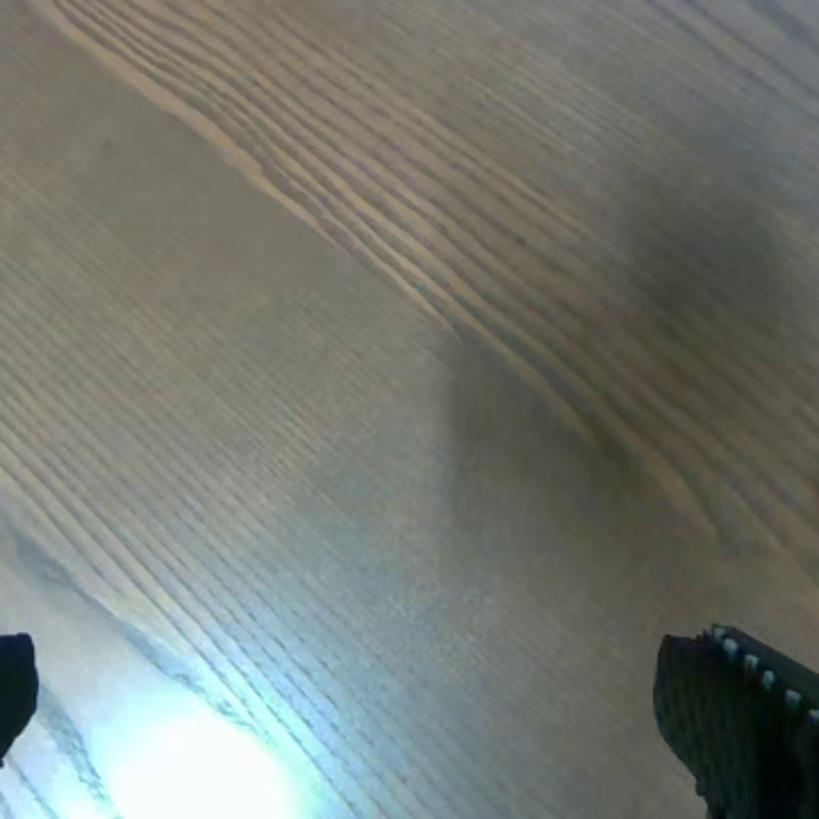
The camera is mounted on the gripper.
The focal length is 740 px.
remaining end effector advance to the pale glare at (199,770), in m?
The pale glare at (199,770): 0.13m.
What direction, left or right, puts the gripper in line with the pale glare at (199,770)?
I'd say left.
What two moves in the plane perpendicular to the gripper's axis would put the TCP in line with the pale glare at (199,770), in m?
Move 0.06m to the left and 0.19m down.
